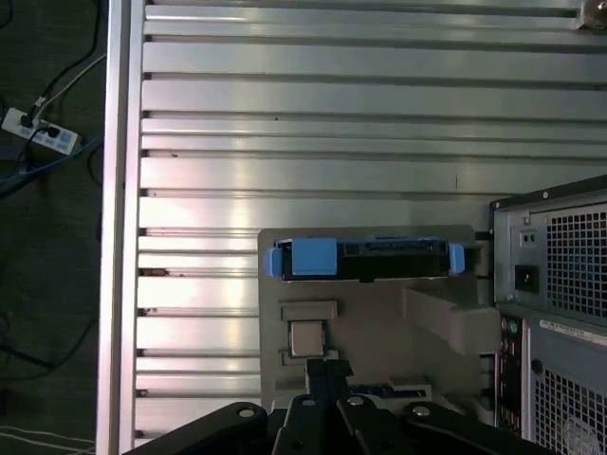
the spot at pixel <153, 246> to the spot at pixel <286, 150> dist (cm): 16.6
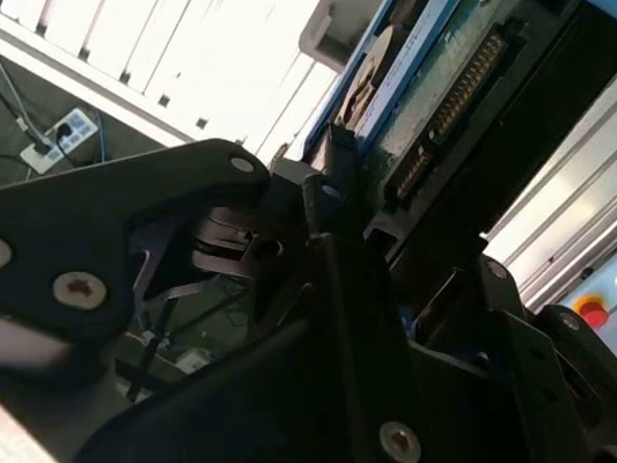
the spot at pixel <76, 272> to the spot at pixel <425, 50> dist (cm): 10.6
